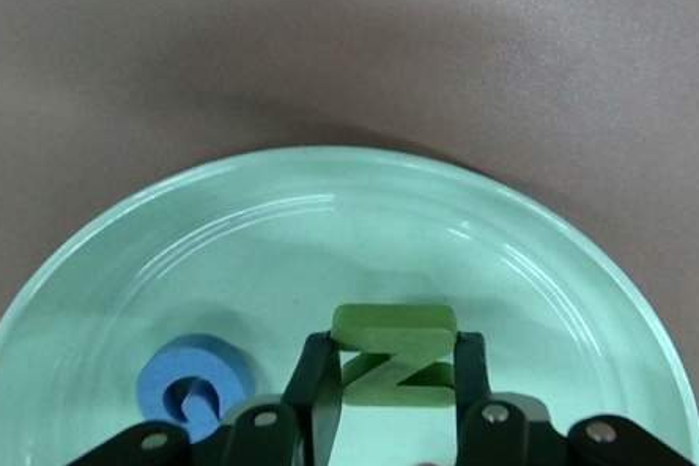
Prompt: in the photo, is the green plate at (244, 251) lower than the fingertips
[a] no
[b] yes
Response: [a] no

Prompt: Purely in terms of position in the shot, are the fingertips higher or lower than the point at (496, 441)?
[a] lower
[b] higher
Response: [b] higher

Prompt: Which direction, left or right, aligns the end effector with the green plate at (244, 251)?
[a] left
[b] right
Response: [a] left

